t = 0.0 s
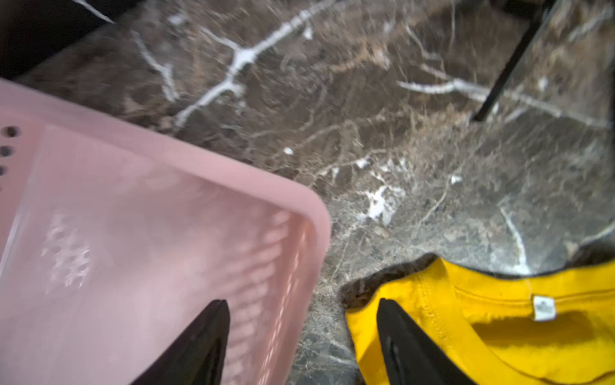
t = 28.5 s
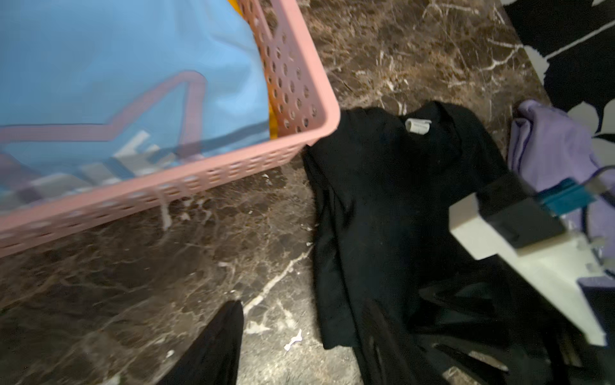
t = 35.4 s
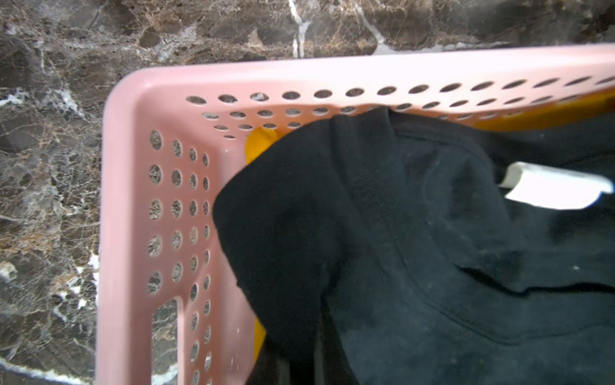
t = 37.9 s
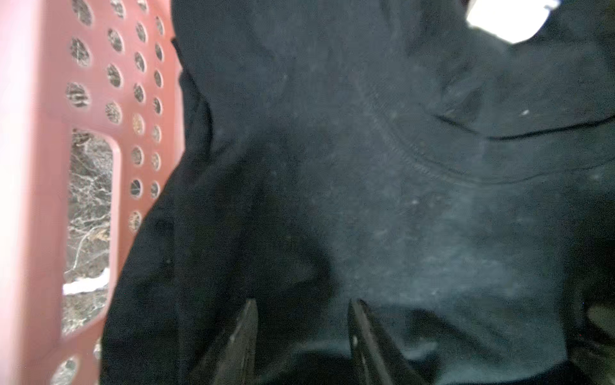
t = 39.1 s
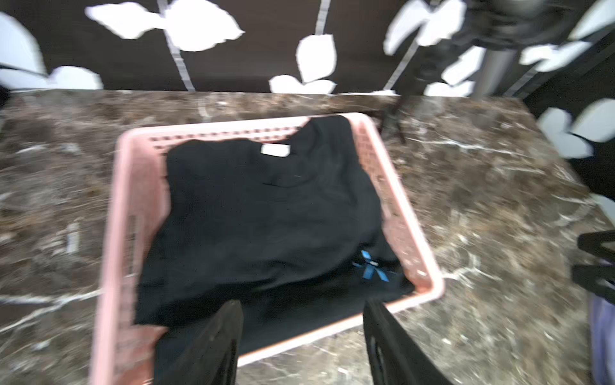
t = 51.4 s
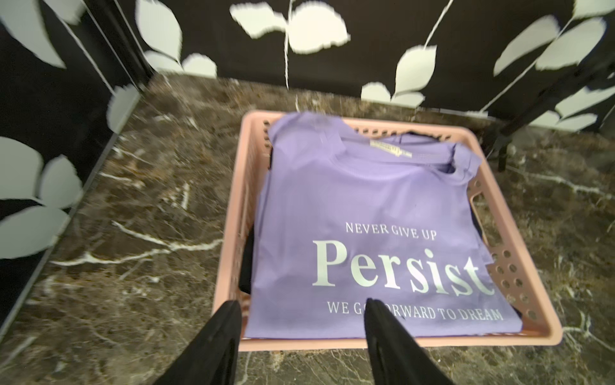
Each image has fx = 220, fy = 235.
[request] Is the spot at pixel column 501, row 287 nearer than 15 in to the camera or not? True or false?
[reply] True.
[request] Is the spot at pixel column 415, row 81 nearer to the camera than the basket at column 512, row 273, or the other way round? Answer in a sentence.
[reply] The basket at column 512, row 273 is closer.
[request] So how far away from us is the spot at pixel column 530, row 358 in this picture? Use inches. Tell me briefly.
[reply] Roughly 10.8 in from the viewpoint.
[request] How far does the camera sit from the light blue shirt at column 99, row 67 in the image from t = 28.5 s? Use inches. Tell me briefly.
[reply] Looks like 5.8 in.
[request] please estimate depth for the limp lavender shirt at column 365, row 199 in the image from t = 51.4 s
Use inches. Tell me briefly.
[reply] Close to 10.6 in.
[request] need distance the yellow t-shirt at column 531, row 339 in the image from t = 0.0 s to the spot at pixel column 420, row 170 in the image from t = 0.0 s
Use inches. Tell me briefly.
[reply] Best guess: 5.3 in.
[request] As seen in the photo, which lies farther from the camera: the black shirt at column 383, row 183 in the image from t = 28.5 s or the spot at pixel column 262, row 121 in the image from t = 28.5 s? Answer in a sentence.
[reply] It's the black shirt at column 383, row 183 in the image from t = 28.5 s.
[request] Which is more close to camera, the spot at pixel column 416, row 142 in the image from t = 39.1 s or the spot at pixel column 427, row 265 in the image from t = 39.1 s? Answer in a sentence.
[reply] It looks like the spot at pixel column 427, row 265 in the image from t = 39.1 s is nearer.
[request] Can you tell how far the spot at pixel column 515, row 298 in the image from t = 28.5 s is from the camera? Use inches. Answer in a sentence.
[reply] It's about 5.5 in away.
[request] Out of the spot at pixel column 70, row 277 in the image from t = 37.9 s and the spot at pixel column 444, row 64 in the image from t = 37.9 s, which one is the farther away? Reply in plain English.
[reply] The spot at pixel column 70, row 277 in the image from t = 37.9 s, by depth.
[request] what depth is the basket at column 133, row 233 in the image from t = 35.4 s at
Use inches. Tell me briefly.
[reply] 3.1 in or so.
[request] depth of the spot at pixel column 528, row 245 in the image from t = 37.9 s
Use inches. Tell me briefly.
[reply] About 4.3 in.
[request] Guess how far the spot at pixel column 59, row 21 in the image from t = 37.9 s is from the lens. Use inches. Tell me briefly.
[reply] Roughly 2.9 in.
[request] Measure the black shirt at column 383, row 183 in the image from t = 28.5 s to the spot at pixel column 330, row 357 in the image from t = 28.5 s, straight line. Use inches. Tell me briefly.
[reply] 6.6 in or so.
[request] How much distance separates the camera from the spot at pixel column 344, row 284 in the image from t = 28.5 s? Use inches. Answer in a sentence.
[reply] That's 8.0 in.
